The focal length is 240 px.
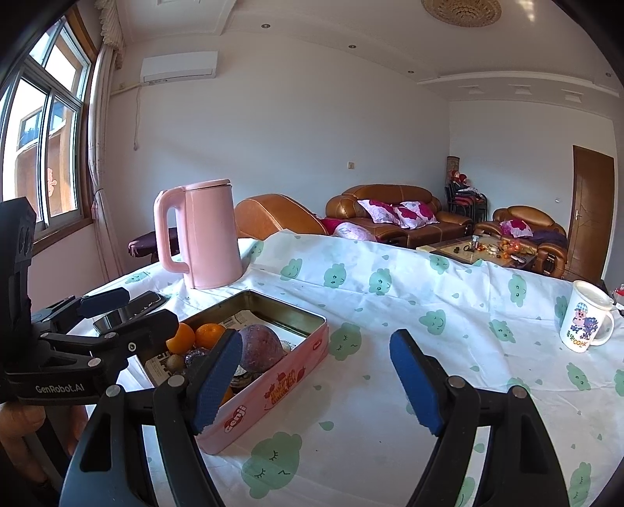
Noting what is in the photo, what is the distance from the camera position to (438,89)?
2.963 m

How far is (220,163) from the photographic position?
2112mm

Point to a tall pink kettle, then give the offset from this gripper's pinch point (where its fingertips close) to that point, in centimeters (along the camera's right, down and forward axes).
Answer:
[203,234], offset (-21.9, -10.3, 29.8)

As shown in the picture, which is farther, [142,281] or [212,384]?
[142,281]

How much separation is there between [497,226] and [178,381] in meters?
3.748

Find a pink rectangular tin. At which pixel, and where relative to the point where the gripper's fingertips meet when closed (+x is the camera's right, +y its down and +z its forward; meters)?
[273,394], offset (-0.041, 0.085, 0.077)

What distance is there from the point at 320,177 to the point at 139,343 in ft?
9.388

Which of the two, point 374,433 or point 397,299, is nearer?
point 374,433

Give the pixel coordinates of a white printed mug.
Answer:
(585,322)

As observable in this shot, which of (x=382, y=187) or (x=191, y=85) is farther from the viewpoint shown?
(x=382, y=187)

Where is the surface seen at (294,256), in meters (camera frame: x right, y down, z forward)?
(-0.045, -0.027, 0.522)

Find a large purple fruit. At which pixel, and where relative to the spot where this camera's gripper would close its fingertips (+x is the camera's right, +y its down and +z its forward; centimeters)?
(260, 347), offset (-4.9, 3.3, 7.1)

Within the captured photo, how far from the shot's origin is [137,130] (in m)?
1.525

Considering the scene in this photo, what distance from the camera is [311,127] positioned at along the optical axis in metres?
2.463

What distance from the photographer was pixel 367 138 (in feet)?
9.399

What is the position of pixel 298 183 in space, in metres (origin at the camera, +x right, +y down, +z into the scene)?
(-0.190, -0.973, 2.612)

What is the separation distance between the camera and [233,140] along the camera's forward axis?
6.886 ft

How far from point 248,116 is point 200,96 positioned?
579 millimetres

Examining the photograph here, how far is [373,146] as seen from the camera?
115.77 inches

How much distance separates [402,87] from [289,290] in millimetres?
4085

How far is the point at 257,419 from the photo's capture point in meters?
0.190
